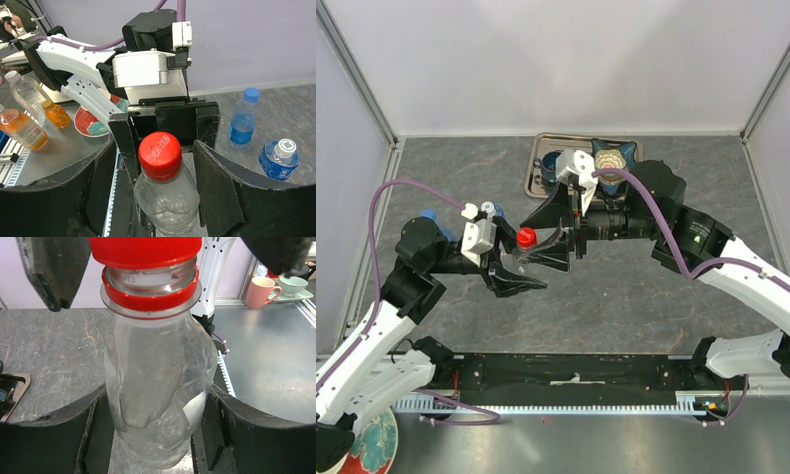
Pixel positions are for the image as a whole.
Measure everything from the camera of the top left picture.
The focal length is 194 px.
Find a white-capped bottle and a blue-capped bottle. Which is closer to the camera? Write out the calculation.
White-capped bottle: at (278, 157), depth: about 37.0 cm
Blue-capped bottle: at (242, 123), depth: about 48.9 cm
Compare the depths: 37.0 < 48.9
Closer: white-capped bottle
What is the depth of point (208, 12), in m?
0.582
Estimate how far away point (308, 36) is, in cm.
63.7
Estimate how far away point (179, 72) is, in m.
0.165
